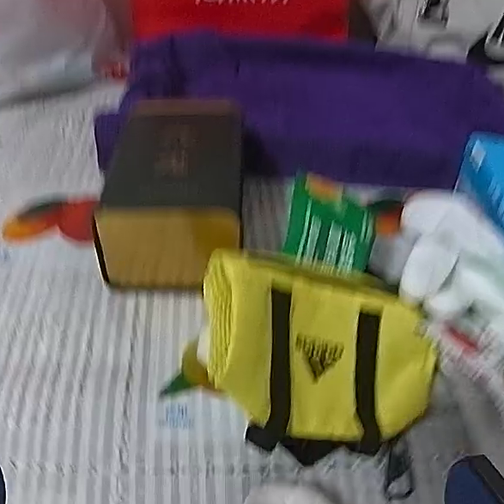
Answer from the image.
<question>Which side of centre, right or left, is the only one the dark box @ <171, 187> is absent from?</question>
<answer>right</answer>
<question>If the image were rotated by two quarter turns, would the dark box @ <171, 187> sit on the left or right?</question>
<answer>right</answer>
